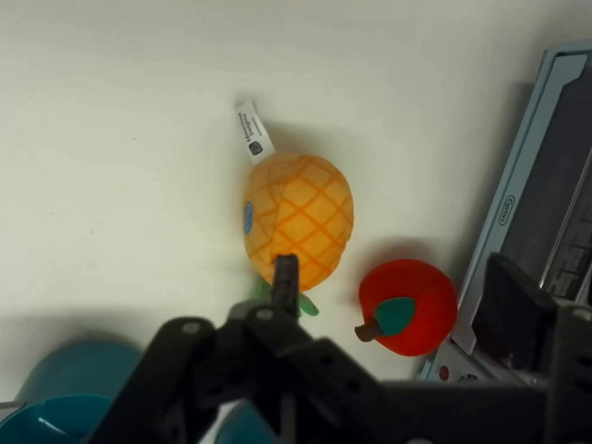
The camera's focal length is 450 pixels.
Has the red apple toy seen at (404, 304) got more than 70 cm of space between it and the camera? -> Nope.
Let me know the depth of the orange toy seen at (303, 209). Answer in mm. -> About 260 mm.
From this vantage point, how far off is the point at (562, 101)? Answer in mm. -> About 341 mm.
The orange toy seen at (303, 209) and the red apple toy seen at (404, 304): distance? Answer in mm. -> About 120 mm.
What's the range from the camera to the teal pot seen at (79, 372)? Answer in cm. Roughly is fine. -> About 32 cm.
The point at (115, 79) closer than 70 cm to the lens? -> Yep.
